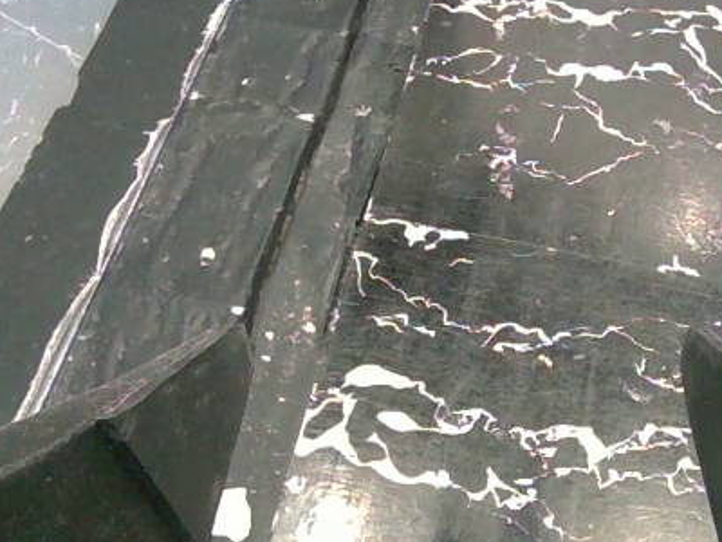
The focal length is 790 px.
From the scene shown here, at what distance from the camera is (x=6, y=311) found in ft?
1.12

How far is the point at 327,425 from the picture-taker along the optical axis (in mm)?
301

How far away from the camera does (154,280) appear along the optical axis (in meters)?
0.34

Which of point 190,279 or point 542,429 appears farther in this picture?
point 190,279

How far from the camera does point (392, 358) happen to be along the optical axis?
30.8cm

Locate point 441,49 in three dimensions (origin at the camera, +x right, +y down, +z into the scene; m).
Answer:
(0.038, -0.105, 0.367)

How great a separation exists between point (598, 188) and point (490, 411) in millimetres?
107

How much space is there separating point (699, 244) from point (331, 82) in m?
0.18

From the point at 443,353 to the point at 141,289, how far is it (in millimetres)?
128

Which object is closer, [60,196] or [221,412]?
[221,412]

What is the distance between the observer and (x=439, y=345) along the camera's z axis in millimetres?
307

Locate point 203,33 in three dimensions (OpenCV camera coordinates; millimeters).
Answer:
(-75, -115, 390)

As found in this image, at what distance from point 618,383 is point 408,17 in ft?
0.68

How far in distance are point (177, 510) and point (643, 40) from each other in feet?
1.04

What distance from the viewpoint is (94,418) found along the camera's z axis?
0.10 metres

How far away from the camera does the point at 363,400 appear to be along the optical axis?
30.3 centimetres

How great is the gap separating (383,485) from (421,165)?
0.446 ft

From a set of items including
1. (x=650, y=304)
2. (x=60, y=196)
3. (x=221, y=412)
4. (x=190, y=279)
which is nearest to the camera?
(x=221, y=412)

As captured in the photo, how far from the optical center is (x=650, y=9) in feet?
1.18

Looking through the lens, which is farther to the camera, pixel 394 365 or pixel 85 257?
pixel 85 257

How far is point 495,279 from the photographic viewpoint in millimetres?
315

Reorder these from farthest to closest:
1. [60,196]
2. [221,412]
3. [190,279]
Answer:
[60,196] > [190,279] > [221,412]

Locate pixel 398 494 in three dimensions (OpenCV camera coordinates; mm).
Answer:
(14, 80, 287)
